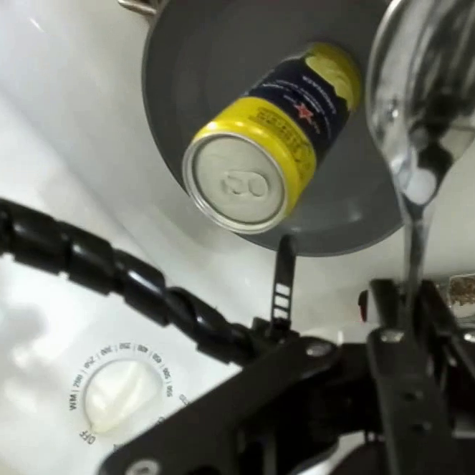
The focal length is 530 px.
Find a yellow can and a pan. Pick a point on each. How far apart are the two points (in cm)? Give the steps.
Yellow can: at (281, 136), depth ≈ 24.3 cm
Pan: at (367, 190), depth ≈ 37.8 cm
Gap across the image ≈ 5.6 cm
Depth gap = 37.8 - 24.3 = 13.5 cm
Total distance = sqrt(gap across the image^2 + depth gap^2) = sqrt(5.6^2 + 13.5^2) = 14.6 cm
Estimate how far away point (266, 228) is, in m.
0.262
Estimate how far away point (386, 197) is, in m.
0.368
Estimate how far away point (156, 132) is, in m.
0.371
